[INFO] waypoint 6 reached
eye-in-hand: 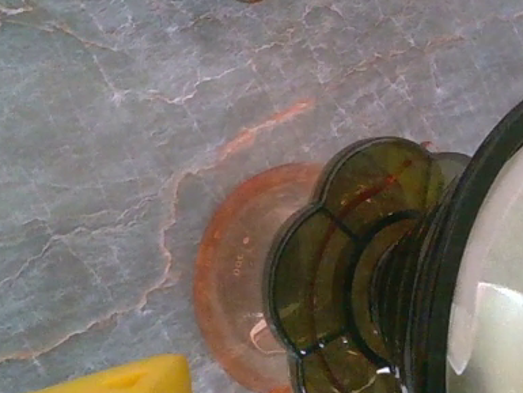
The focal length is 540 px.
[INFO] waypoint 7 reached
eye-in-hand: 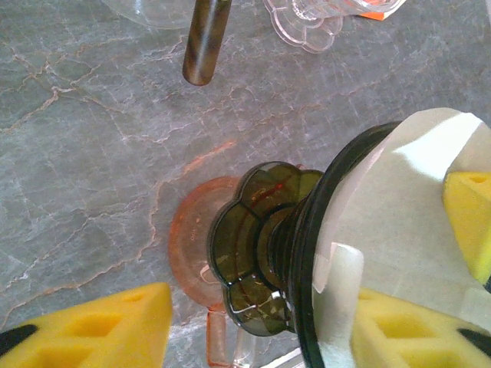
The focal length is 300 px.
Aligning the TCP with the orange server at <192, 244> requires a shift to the left.
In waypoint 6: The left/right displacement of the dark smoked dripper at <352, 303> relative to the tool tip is 8 millimetres right.
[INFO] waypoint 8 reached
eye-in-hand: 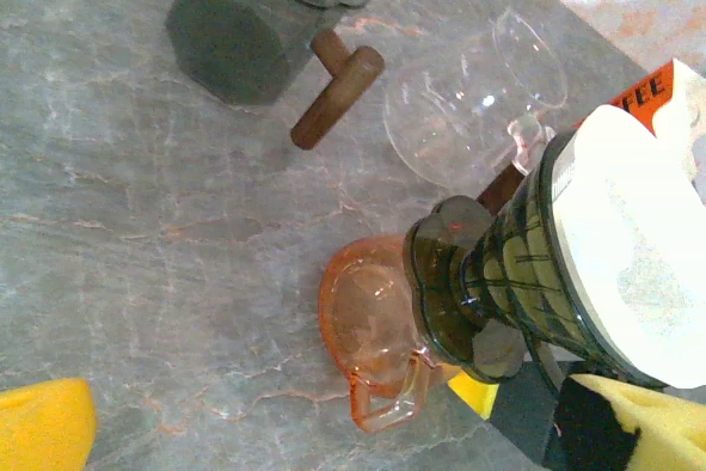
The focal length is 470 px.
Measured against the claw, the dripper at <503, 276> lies right.
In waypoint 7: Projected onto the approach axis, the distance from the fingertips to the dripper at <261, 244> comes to 58 millimetres.
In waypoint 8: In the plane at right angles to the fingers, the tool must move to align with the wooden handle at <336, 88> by 6 millimetres right and 26 millimetres up.
